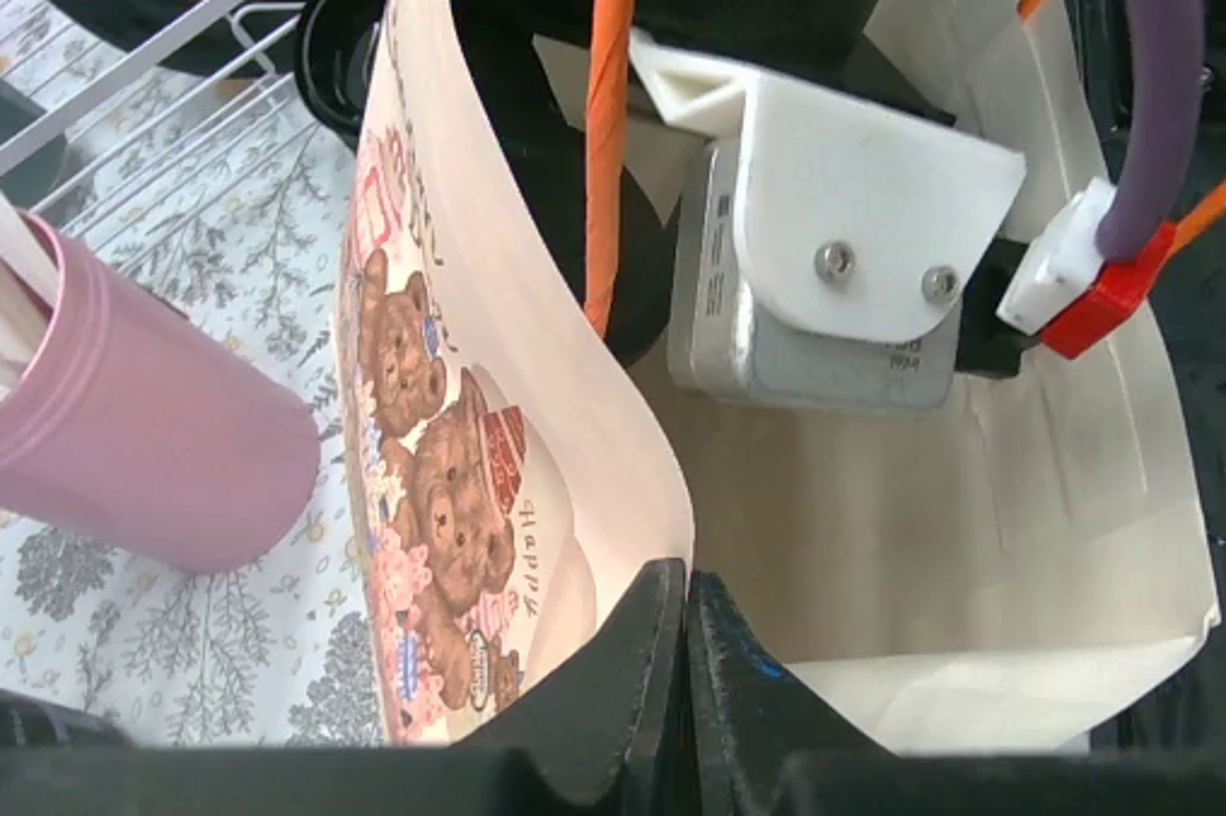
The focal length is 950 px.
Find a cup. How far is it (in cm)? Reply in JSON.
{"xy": [141, 440], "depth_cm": 36.1}
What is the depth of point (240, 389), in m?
0.41
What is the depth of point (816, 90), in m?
0.13
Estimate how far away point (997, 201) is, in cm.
14.5
